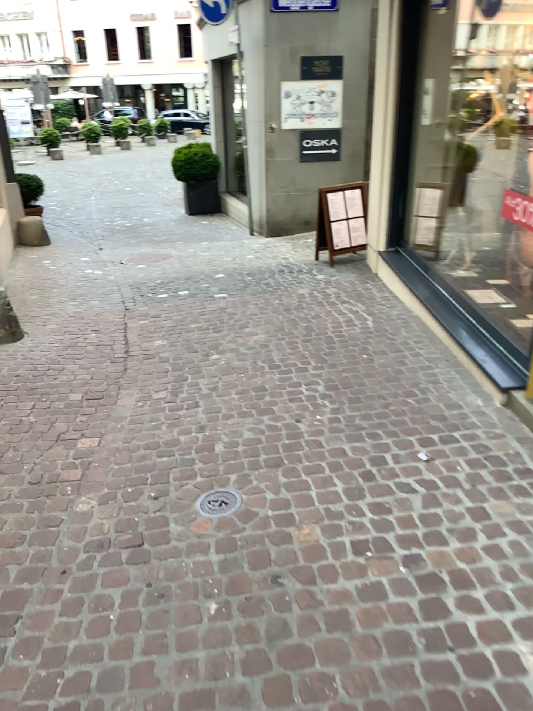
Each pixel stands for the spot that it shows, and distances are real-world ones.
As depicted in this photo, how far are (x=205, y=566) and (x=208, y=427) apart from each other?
3.55 feet

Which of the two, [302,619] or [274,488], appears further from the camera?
[274,488]

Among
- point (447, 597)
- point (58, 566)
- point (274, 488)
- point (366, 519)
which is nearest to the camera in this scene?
point (447, 597)

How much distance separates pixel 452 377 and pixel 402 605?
6.18 feet

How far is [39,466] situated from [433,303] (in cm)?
294

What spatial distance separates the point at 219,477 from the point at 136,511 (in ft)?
1.35

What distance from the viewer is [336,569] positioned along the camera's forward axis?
2109 mm

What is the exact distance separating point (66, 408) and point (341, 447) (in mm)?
1655

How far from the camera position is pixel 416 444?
2.87 metres

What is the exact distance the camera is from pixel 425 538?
223cm

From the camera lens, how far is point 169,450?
2.98 meters

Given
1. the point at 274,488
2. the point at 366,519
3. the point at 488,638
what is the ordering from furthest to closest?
1. the point at 274,488
2. the point at 366,519
3. the point at 488,638

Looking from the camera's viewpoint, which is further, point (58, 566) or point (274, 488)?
point (274, 488)

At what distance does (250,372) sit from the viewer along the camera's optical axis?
12.6 feet

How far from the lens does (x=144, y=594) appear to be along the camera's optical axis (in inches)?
80.4

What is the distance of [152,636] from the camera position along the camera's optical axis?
1866mm

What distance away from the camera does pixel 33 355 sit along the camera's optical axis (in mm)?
4324

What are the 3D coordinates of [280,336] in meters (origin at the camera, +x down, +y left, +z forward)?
(-0.09, -0.11, 4.48)

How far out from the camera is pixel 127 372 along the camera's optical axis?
3.97 meters

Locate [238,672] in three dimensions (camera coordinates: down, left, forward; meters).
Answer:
(0.95, 0.08, 1.73)

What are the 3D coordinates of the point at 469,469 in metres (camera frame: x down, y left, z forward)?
(0.54, -0.91, 2.64)

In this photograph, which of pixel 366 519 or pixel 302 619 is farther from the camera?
pixel 366 519

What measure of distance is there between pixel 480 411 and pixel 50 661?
234 centimetres
